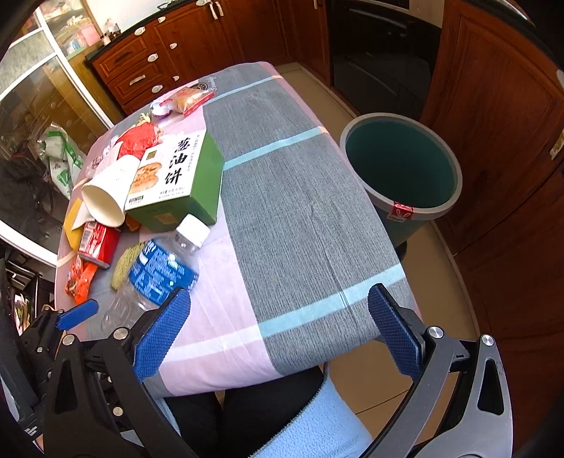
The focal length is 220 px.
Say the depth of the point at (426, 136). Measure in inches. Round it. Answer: 13
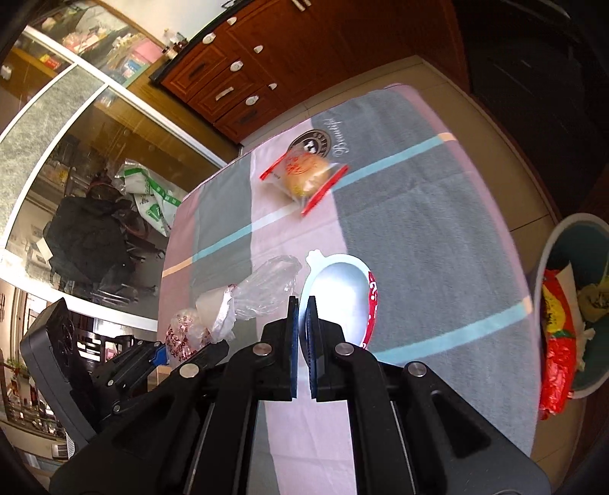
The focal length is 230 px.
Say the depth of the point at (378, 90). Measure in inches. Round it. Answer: 12
